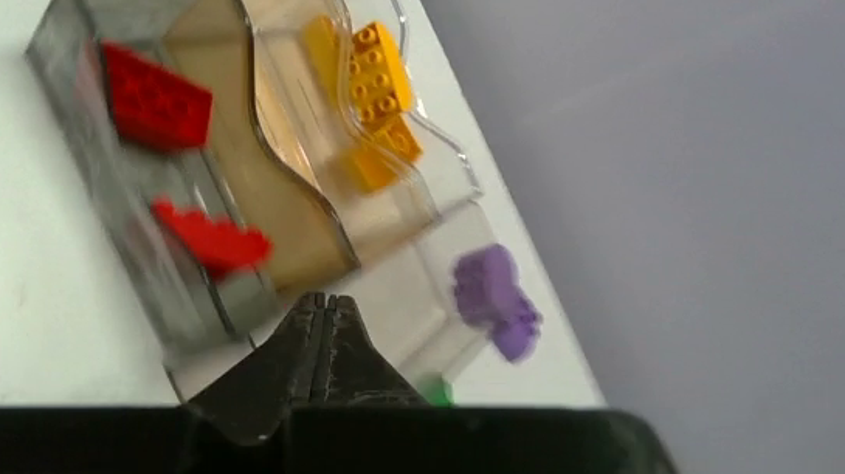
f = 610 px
If your gaze crosses the photo side to side and lands on the red lego @ x=160, y=110 later than the yellow lego @ x=369, y=158, which edge is it heading toward, right or left?
[A] right
[B] left
B
A tray lid slides in from the camera's right side. Which is hidden last: the red lego @ x=160, y=110 or the yellow lego @ x=369, y=158?
[A] the yellow lego
[B] the red lego
B
